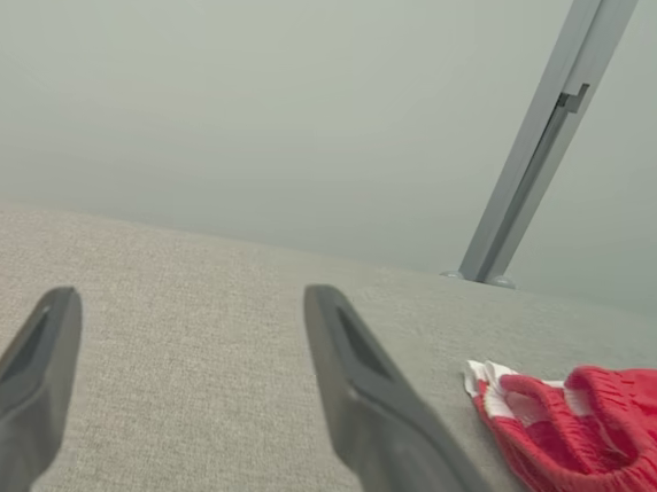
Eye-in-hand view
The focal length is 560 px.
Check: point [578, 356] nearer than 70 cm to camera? Yes.
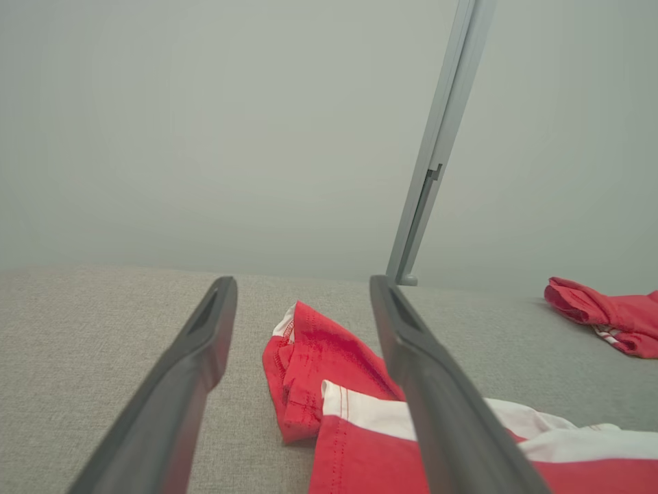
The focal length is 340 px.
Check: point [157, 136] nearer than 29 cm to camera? No.
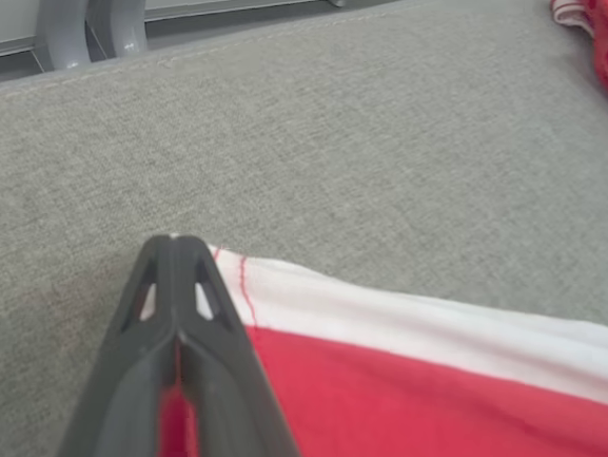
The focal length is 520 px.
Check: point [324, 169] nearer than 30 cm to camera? Yes.
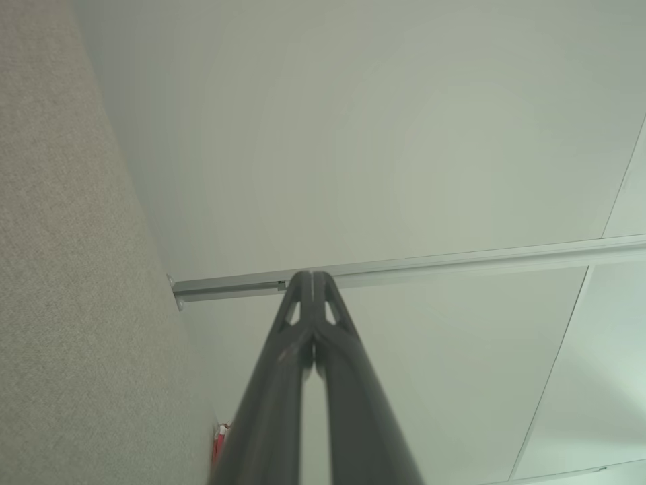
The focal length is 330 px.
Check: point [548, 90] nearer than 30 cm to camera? No.
